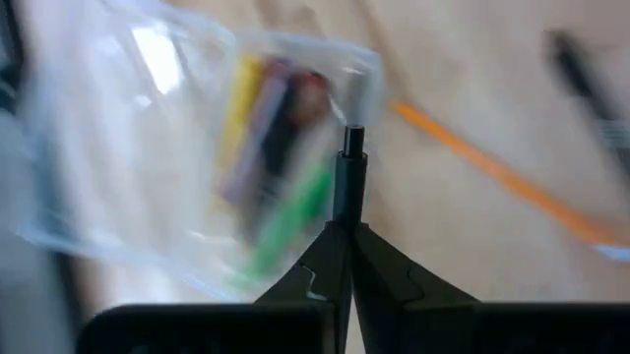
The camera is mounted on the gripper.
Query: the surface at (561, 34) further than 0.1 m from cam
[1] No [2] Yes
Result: 2
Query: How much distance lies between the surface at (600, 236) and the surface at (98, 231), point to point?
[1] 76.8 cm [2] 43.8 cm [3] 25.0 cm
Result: 2
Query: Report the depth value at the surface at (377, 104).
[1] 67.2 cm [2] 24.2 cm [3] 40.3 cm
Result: 2
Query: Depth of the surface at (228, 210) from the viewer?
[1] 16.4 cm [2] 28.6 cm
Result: 2
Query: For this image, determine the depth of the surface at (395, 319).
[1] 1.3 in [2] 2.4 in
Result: 2
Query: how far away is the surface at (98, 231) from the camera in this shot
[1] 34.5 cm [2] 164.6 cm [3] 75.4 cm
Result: 1
